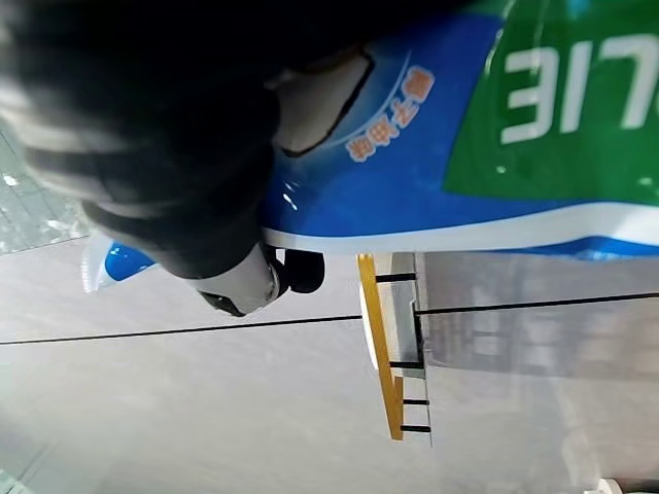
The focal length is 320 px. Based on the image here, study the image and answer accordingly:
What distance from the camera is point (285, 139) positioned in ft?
0.266

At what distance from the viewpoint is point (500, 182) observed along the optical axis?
81mm

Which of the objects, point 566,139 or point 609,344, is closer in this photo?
point 566,139

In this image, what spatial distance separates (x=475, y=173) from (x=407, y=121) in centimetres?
2.2

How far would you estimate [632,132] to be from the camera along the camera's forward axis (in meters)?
0.065

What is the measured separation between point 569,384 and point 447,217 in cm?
52.4

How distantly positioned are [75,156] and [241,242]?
0.125ft

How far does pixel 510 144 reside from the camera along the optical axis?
0.077 meters

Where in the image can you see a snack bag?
(462,134)

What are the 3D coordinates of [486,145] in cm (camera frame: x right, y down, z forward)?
(4.1, -2.8, 7.9)

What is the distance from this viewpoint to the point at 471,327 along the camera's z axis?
459mm

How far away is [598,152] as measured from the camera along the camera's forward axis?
0.071m

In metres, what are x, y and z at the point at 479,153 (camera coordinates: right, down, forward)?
(0.040, -0.027, 0.079)

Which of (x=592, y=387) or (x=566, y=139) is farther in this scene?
(x=592, y=387)

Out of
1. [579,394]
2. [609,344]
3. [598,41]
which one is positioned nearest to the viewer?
[598,41]

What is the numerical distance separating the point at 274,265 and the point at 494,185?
70 mm

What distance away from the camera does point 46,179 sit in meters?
0.063

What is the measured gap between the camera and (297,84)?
76 mm
